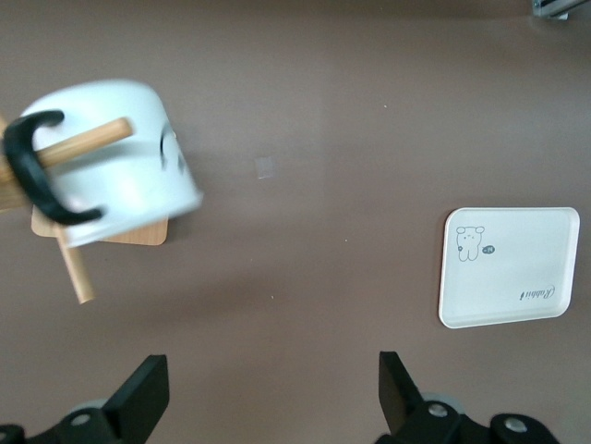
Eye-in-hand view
Need the left-right offset of the black loop handle at x=21, y=156 wrt the fingertips.
A) right by 0.13 m
B) left by 0.13 m
B
At what distance from the camera does the black loop handle at x=21, y=156 appear?
A) 0.67 m
B) 1.33 m
C) 0.34 m
D) 0.17 m
D
For the hand to aim right at the black loop handle at x=21, y=156, up or down according to its camera?
A) down
B) up
B
